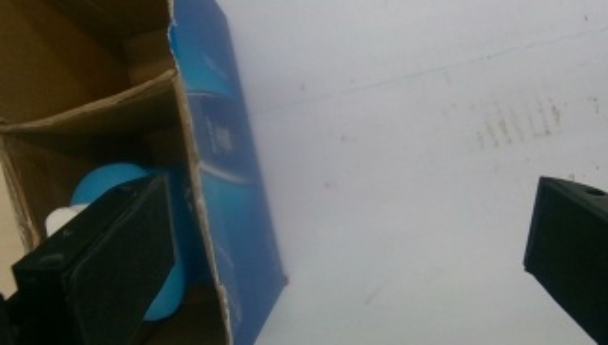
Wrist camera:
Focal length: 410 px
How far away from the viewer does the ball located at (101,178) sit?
19.4 cm

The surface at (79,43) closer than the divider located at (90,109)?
no

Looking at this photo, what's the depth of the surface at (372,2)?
33.9 cm

